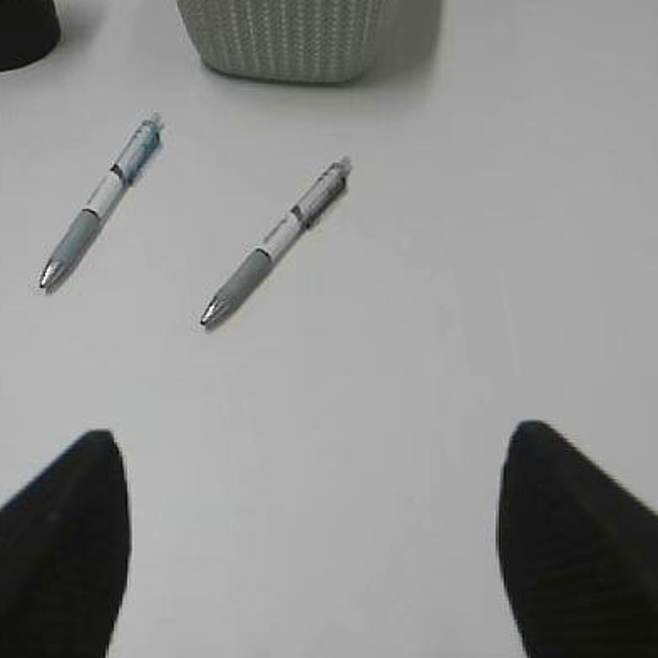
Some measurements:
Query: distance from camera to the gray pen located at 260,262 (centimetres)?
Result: Roughly 44.2 cm.
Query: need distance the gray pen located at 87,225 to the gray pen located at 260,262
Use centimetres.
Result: Roughly 10.0 cm.
